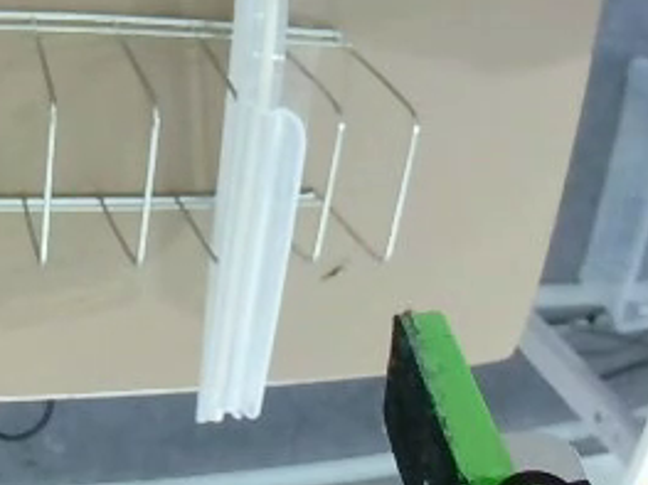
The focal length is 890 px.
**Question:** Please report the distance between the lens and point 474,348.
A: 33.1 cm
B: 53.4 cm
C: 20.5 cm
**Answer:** B

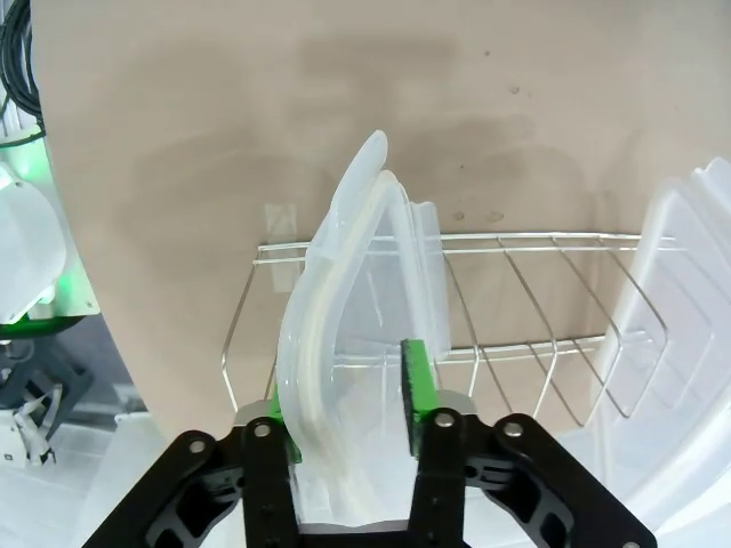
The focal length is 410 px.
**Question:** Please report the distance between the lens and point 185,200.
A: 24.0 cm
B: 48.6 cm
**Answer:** A

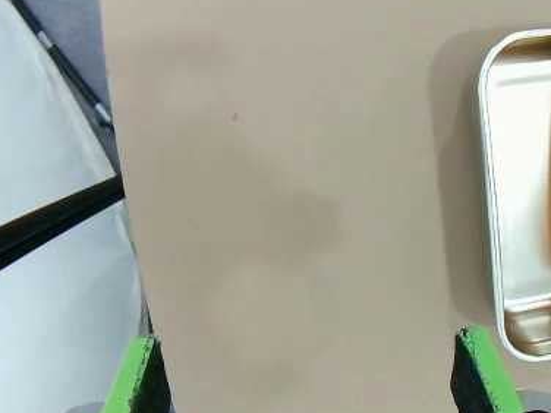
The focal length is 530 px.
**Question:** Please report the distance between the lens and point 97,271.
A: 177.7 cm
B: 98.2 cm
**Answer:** B

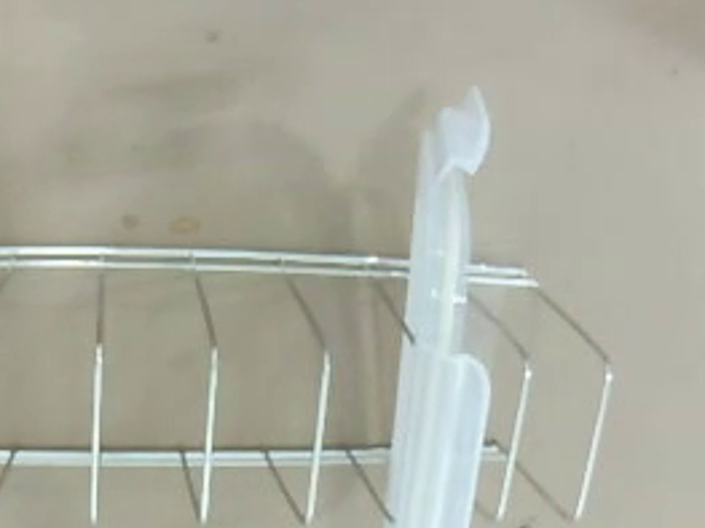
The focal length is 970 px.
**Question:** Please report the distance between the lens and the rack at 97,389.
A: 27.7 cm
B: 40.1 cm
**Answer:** B

